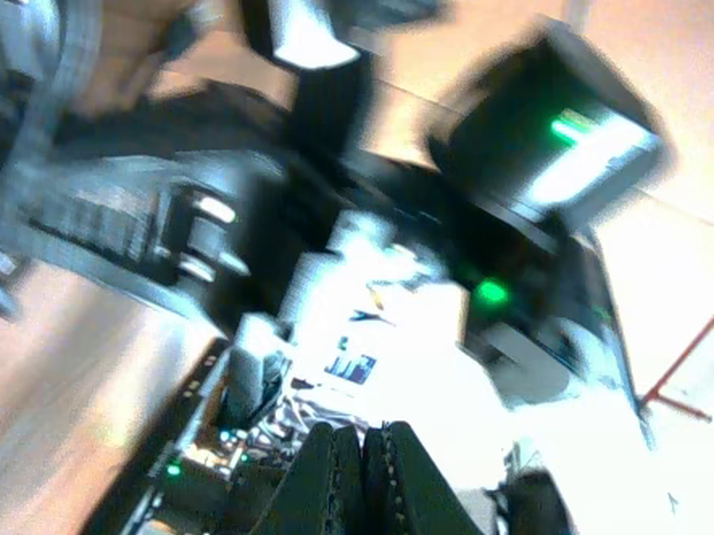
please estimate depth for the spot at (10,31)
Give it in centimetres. It's roughly 14.2 cm from the lens.
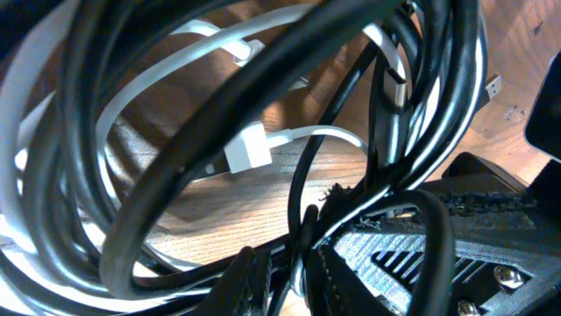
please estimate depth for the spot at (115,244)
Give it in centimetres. It's roughly 7.0 cm from the lens.
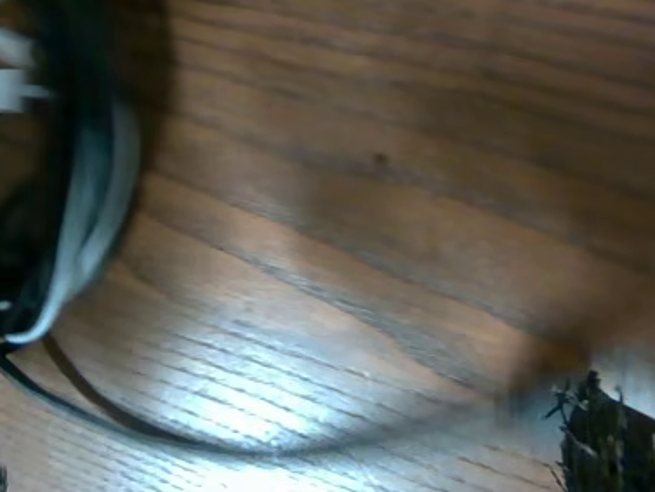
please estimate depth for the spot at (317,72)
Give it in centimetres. It's roughly 15.9 cm from the lens.
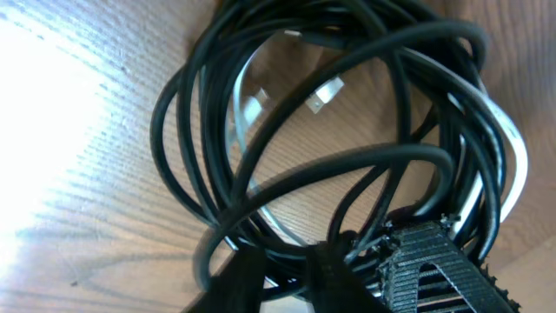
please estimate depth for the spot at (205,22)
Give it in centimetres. It's roughly 12.1 cm from the lens.
